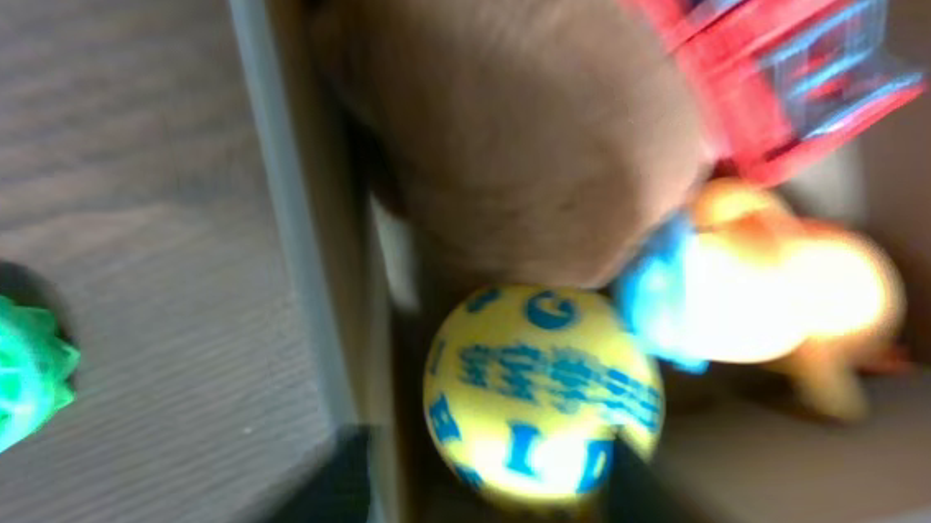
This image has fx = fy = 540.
### Is the round green ribbed toy at (12, 362) offset to the right relative to the end effector? (yes/no)
no

### Assuming the fingertips can cover 7 centimeters in a straight line, is the yellow ball too far for them to reach? (yes/no)
no

### vertically in the picture, does the brown plush toy at (499, 68) go down or up to reach the box at (882, 487)?
down

### Destination is the brown plush toy at (499, 68). Moving the round green ribbed toy at (12, 362) there: closer to the camera or farther from the camera?
closer

